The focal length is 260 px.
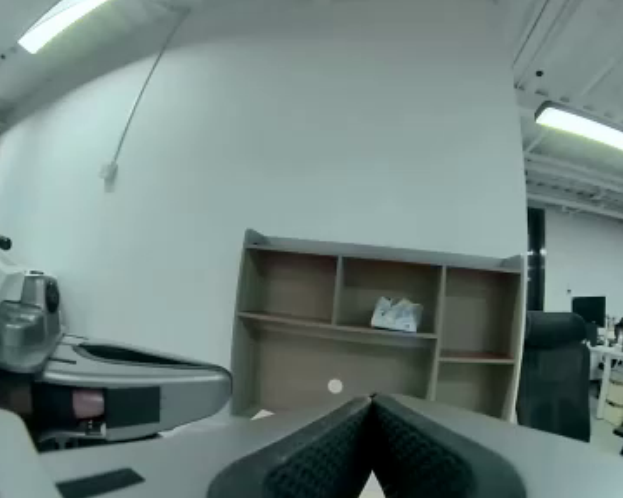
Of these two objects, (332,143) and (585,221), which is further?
(585,221)

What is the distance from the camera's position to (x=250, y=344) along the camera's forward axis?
888 millimetres

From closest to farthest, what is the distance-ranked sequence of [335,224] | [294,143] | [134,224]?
[335,224] → [294,143] → [134,224]

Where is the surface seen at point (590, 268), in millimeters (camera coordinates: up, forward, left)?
(-203, 2358, -3840)

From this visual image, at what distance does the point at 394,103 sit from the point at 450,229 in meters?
0.573

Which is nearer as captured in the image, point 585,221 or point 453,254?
point 453,254

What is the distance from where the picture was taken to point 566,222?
259.0 centimetres

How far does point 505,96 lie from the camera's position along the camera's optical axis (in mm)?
855

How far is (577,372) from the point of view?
2.393 ft

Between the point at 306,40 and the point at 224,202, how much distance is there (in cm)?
90.4

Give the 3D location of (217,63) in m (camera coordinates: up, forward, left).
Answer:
(0.982, 1.267, 0.536)

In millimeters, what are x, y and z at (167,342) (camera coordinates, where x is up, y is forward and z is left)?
(-370, 1017, 604)

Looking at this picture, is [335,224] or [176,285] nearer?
[335,224]

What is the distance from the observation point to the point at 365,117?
0.979 m

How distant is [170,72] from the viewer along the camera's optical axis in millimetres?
1365

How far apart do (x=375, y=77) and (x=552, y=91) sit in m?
1.699

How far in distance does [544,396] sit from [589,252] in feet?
11.079

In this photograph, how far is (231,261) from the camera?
1001 millimetres

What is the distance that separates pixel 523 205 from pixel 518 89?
1549mm

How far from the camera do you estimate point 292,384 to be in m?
0.867

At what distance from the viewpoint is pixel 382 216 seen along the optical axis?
0.884 metres

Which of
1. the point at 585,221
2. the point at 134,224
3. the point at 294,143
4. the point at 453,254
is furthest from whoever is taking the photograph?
the point at 585,221

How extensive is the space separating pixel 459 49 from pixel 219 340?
1.643 m
